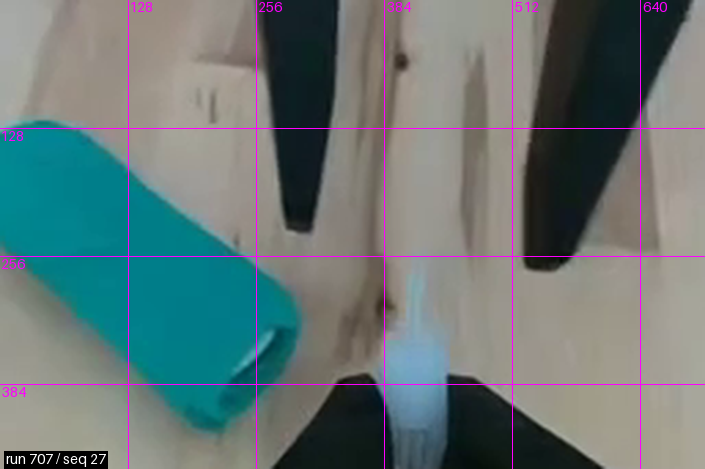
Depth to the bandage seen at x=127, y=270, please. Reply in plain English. I'd estimate 25 centimeters.
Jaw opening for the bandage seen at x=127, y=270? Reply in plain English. Approximately 4 centimeters.
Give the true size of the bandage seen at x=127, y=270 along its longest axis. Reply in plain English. Roughly 11 centimeters at its longest.
